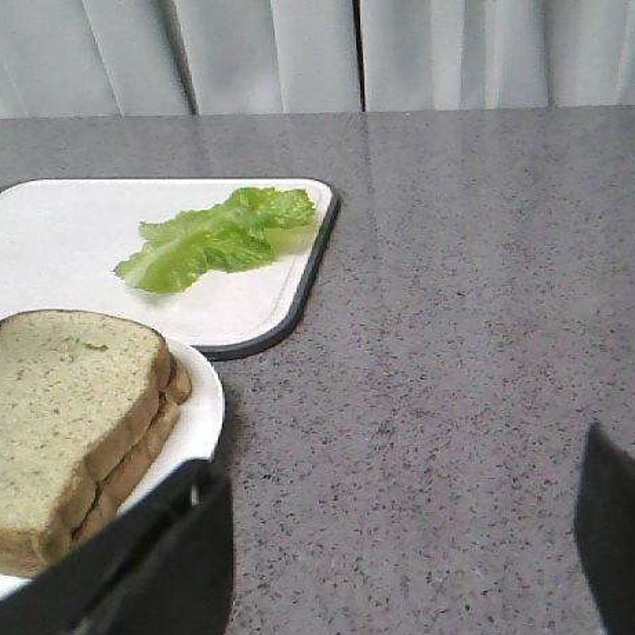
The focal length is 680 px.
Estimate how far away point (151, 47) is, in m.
0.733
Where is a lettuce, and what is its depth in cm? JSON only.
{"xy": [218, 238], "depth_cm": 48.9}
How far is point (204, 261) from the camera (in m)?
0.487
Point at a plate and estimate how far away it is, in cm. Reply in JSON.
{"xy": [199, 416], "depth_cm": 36.0}
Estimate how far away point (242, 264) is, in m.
0.488
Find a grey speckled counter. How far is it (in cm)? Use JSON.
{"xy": [541, 275], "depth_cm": 47.1}
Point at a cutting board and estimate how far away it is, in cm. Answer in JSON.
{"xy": [33, 250], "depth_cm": 52.7}
